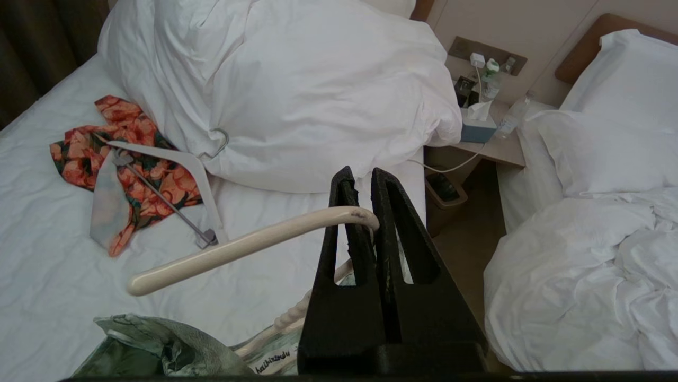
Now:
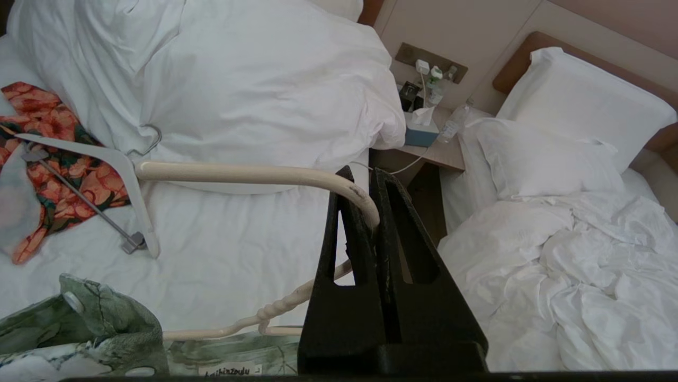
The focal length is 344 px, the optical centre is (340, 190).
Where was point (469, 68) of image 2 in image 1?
[528, 59]
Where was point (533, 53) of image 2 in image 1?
[603, 38]
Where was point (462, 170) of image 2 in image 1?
[522, 166]
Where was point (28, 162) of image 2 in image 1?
[118, 166]
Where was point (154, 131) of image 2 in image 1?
[222, 135]
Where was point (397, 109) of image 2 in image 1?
[453, 104]
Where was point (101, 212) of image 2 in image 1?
[178, 210]
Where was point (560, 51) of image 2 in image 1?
[636, 33]
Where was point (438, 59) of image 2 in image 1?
[495, 51]
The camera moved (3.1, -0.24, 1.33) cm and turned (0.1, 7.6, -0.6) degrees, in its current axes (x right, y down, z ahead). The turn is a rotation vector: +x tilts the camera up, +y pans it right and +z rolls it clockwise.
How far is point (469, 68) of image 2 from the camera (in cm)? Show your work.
In image 1: (528, 59)
Lens distortion: small
Without the rotation = (528, 59) rotated by (-0.1, -7.6, 0.6) degrees = (474, 69)
Shift in x = 474 − 469 = 5 px, too small to triangulate
Depth by eye ≈ 159.8 cm
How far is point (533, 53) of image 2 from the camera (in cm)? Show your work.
In image 1: (603, 38)
Lens distortion: small
Without the rotation = (603, 38) rotated by (-0.1, -7.6, 0.6) degrees = (538, 54)
Shift in x = 538 − 533 = 5 px, too small to triangulate
Depth by eye ≈ 144.8 cm
